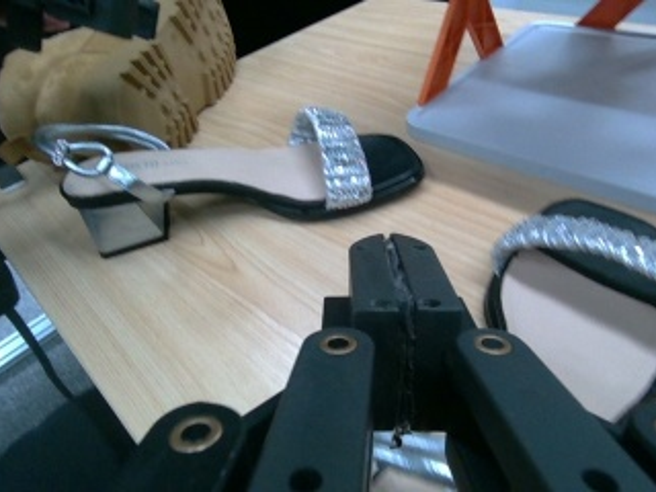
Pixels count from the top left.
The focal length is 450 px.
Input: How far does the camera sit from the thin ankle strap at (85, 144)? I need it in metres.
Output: 0.267 metres.
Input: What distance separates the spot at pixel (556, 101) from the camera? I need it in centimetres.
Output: It's about 35.8 centimetres away.
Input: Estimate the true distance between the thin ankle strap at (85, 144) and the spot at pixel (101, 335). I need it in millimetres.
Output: roughly 112 millimetres
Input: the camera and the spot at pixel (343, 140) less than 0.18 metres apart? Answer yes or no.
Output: no
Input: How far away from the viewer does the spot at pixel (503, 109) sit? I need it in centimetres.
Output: Roughly 36.2 centimetres.
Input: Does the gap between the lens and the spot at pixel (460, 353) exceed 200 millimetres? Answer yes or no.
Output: no
